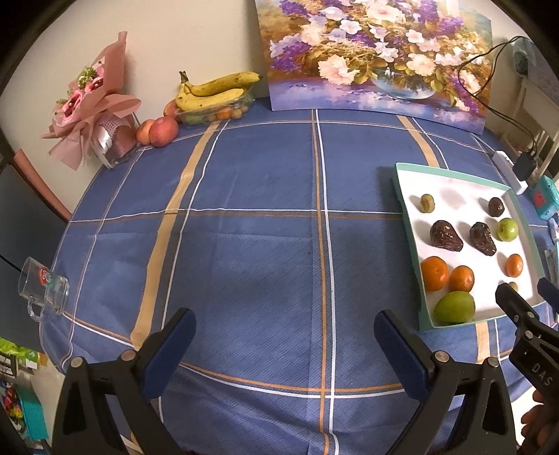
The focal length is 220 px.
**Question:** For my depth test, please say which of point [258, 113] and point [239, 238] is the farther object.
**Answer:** point [258, 113]

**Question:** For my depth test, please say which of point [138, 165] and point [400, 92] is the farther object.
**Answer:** point [138, 165]

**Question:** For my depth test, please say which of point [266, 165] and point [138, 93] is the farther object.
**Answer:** point [138, 93]

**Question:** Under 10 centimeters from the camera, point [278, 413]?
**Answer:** nope

